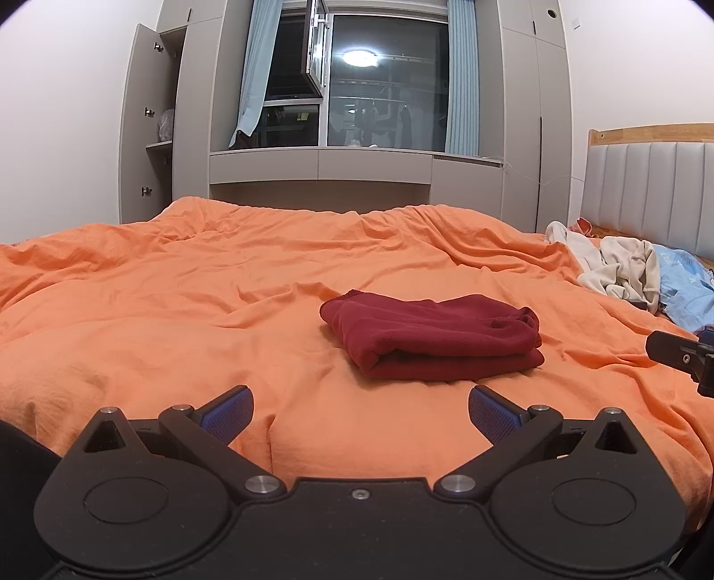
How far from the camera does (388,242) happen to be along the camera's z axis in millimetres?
1028

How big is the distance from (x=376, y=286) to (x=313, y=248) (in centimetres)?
38.9

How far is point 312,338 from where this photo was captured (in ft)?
1.531

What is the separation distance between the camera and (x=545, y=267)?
89.4cm

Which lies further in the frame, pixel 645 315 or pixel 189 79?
pixel 189 79

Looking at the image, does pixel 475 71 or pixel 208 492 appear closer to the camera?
pixel 208 492

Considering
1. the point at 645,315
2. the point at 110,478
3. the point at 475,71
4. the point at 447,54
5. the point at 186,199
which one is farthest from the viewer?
the point at 447,54

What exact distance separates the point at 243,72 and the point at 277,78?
0.281m

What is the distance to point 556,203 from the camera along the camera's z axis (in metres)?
1.895

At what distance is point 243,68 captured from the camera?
6.370ft

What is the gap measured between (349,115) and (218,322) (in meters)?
2.584

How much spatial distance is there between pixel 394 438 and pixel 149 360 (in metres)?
0.193

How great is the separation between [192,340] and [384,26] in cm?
309.7

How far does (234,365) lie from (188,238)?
3.429 feet

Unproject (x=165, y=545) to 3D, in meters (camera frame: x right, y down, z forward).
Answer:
(-0.033, 0.039, 0.037)

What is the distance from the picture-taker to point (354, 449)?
180 mm

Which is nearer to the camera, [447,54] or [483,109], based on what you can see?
[483,109]

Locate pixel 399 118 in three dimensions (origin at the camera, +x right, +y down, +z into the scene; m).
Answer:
(0.315, -1.617, 2.516)

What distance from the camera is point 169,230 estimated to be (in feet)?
3.415

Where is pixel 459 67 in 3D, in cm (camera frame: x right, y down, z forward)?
(73.9, -182.8, 197.9)

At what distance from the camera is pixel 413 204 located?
202.3 cm

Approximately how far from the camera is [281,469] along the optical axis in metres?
0.163

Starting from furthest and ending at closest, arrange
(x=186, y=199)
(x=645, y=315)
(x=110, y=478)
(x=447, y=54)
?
(x=447, y=54) → (x=186, y=199) → (x=645, y=315) → (x=110, y=478)
